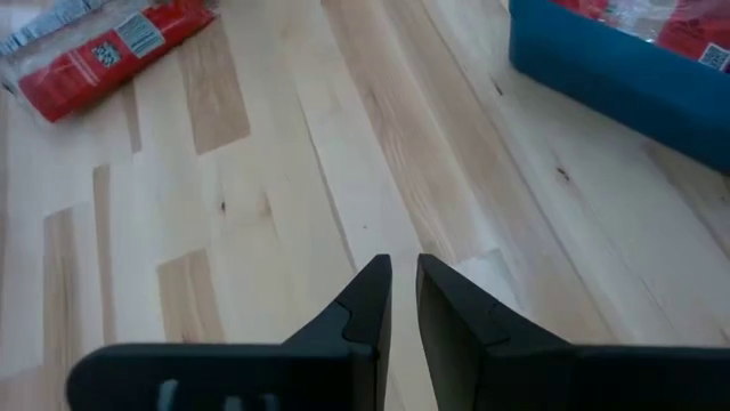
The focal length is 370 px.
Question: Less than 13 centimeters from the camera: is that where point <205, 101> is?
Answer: No

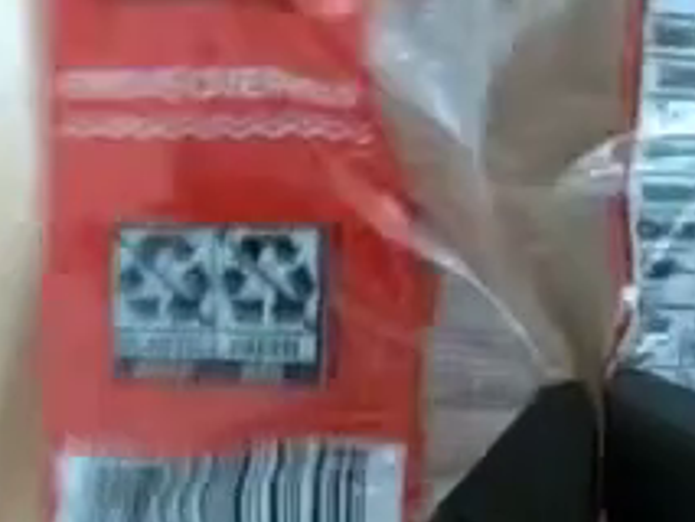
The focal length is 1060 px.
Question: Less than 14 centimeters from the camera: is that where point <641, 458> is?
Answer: Yes

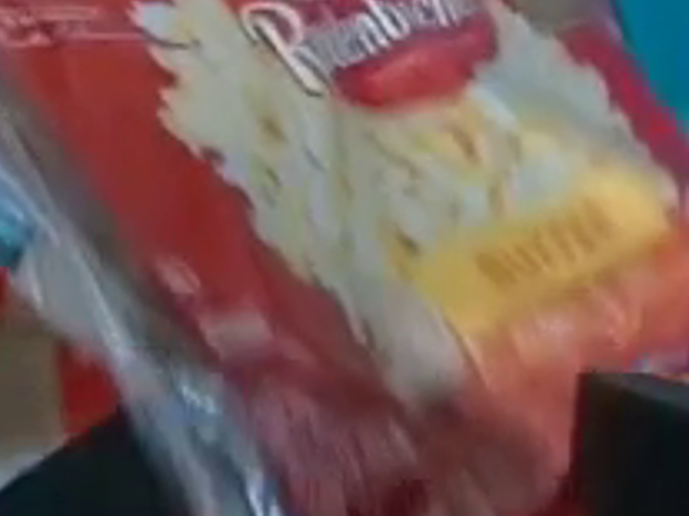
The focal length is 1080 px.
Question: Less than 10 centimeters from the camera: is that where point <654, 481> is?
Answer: Yes

